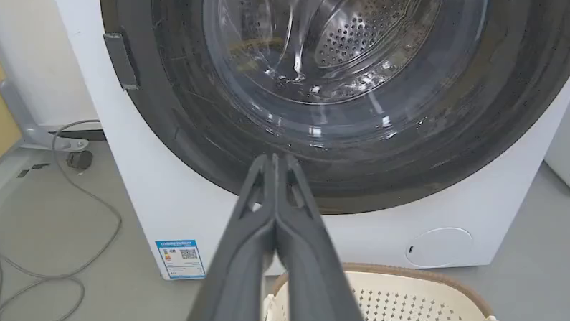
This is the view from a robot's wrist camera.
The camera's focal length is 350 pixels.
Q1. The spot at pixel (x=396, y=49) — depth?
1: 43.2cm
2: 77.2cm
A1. 1: 43.2cm

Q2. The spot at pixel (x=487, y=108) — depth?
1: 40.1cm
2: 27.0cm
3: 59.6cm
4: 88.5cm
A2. 1: 40.1cm

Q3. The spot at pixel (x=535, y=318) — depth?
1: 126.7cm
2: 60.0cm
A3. 2: 60.0cm

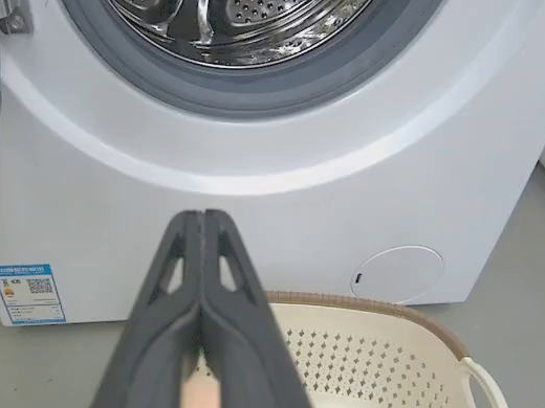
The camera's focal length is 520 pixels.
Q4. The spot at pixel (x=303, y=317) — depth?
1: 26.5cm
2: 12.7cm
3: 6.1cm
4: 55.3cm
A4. 4: 55.3cm

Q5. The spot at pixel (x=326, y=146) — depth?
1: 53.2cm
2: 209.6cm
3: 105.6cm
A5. 1: 53.2cm

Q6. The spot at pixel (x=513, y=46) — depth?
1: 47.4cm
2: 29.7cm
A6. 1: 47.4cm

